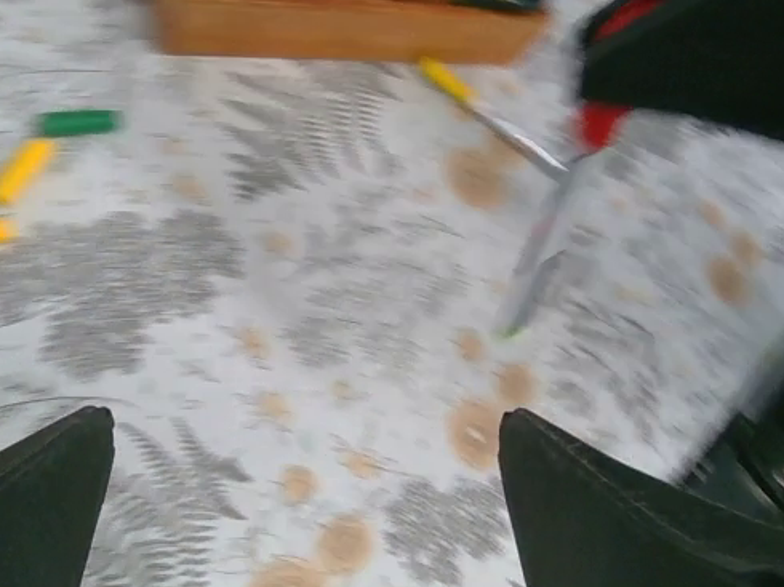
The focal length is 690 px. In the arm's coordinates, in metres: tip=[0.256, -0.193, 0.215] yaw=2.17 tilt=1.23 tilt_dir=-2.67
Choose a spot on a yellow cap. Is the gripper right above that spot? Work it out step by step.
Yellow cap: at (439, 74)
Spot straight below the gripper: (167, 507)
Gap right in the image ≈ 0.159 m
Gap up in the image ≈ 0.288 m
Image right, in the arm's axes = (cos(yaw), sin(yaw)) = (cos(2.17), sin(2.17)) = (-0.564, 0.826)
Image up, in the arm's axes = (-sin(yaw), cos(yaw)) = (-0.826, -0.564)
Move = gap right · image right + gap up · image up = 0.159 · (-0.564, 0.826) + 0.288 · (-0.826, -0.564) = (-0.328, -0.031) m
Target = tip + move = (0.256, -0.193) + (-0.328, -0.031) = (-0.072, -0.224) m
Distance to move = √((-0.328)² + (-0.031)²) = 0.329 m
Lined up (within 0.02 m)? 0.329 ≥ 0.02, so no
